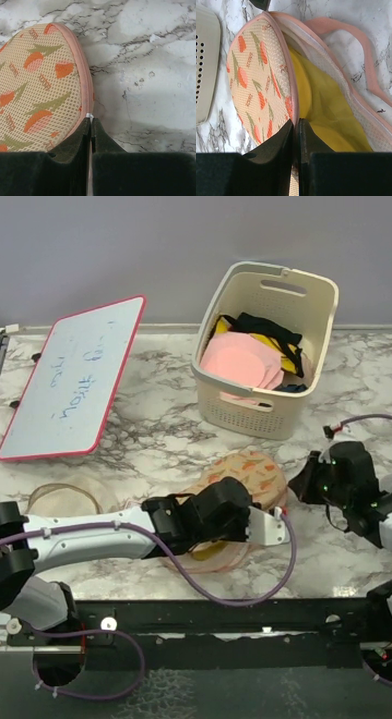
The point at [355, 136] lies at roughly 19.0cm from the camera.
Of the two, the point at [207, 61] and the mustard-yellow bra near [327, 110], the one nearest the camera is the mustard-yellow bra near [327, 110].
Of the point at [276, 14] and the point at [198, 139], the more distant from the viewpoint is the point at [198, 139].
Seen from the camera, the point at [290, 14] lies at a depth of 24.3cm.
